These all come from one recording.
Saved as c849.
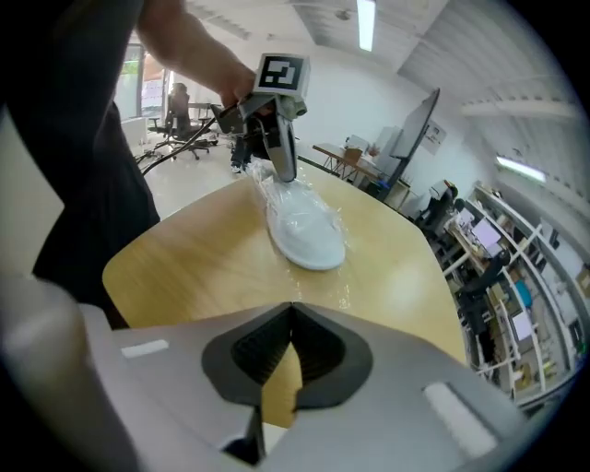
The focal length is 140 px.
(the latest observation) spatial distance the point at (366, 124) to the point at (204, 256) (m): 3.40
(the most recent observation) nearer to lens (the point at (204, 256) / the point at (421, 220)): point at (204, 256)
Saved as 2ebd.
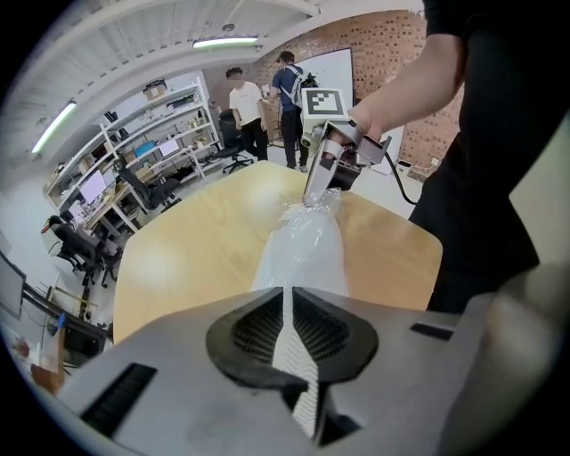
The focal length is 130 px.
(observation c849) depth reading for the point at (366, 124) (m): 2.20
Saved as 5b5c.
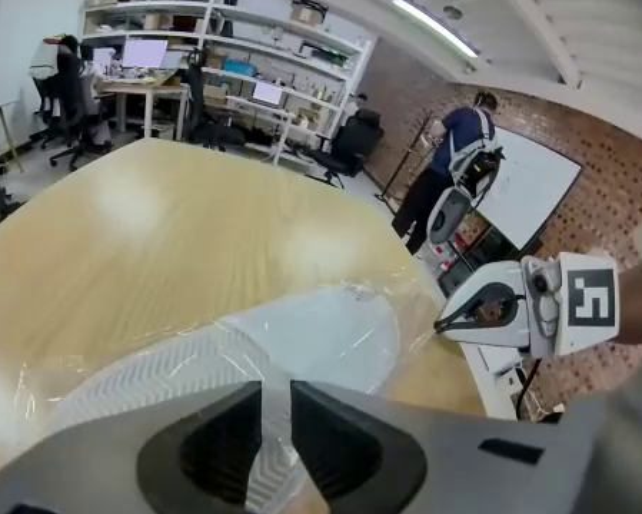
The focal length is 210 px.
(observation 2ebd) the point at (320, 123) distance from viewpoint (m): 0.17
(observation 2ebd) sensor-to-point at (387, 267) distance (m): 0.16
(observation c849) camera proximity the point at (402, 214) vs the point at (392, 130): point at (392, 130)
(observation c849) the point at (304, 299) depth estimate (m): 0.14
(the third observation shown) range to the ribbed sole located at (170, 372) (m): 0.11
